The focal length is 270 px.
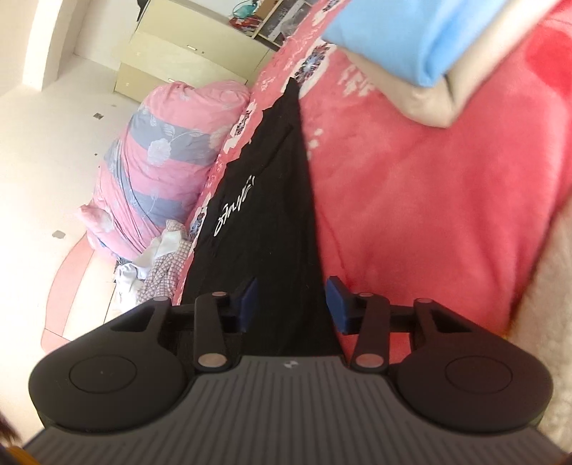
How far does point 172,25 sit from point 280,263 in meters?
2.409

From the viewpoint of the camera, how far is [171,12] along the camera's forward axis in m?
1.553

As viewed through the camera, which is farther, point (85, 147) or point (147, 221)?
point (85, 147)

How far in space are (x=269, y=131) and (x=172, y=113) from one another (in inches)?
26.93

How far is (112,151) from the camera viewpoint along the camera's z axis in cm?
104.1

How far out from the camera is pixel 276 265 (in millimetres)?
244

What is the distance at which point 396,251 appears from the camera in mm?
136

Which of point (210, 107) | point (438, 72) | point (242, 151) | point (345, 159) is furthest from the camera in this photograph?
point (210, 107)

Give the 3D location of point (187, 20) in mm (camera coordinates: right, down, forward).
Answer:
(-865, -1666, 1635)

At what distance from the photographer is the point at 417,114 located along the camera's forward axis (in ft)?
0.426

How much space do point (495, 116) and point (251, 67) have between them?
7.577ft

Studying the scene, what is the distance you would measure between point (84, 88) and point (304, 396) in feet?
9.787

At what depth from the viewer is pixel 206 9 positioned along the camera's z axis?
1755mm

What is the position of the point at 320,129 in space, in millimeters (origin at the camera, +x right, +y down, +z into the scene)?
(33, -102, 286)

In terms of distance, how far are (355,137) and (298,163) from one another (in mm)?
86

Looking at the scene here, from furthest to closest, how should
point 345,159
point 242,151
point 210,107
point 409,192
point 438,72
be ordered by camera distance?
1. point 210,107
2. point 242,151
3. point 345,159
4. point 409,192
5. point 438,72

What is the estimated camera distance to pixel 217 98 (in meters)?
0.992

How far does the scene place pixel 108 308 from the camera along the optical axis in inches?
41.46

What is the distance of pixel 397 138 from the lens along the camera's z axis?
6.50 inches

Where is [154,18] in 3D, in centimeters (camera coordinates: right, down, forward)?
(-116.9, -173.5, 155.7)

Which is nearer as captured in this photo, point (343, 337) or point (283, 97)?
point (343, 337)

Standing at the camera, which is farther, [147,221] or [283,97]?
[147,221]

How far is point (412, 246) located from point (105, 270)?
4.434 feet
